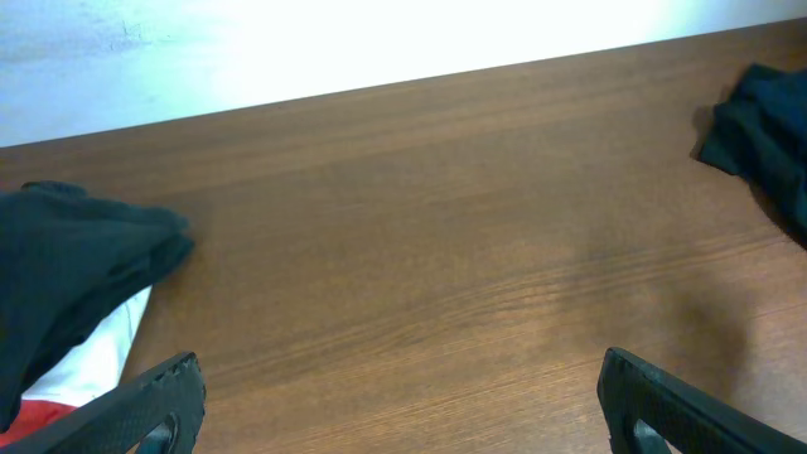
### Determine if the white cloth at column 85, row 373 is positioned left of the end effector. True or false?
True.

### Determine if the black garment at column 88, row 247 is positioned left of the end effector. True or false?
True.

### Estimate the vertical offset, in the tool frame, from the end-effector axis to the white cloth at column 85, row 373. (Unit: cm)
Down 20.5 cm.

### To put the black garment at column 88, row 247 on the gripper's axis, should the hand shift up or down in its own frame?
Down.

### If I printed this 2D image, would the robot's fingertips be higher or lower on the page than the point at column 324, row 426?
Higher.

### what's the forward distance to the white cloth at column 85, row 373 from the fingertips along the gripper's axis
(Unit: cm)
Approx. 19.6 cm.

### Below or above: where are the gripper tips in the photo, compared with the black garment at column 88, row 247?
Below.

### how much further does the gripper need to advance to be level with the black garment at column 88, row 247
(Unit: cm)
Approx. 25.1 cm.

